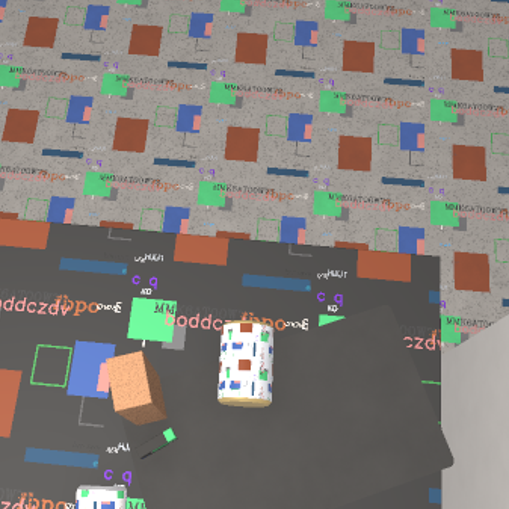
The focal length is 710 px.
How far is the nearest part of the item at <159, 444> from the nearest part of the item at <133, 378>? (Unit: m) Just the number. 0.017
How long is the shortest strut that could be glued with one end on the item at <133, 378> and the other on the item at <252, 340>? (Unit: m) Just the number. 0.075
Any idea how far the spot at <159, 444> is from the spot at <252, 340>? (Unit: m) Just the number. 0.189
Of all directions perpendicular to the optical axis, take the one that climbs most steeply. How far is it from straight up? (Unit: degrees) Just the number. 72
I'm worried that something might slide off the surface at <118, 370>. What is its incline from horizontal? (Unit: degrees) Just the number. 0
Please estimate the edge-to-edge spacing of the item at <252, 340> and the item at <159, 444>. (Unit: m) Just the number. 0.074
